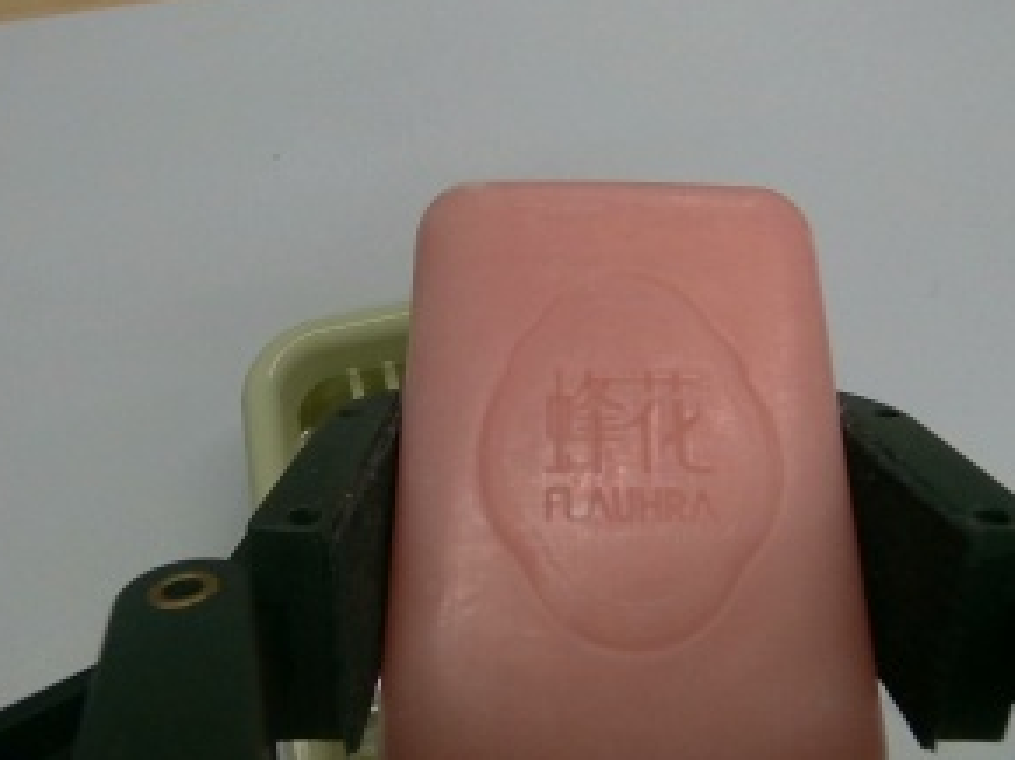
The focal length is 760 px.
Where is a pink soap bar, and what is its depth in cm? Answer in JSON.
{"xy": [628, 656], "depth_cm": 7.4}
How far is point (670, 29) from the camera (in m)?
0.287
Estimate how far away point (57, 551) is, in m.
0.186
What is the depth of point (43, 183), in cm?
23.9
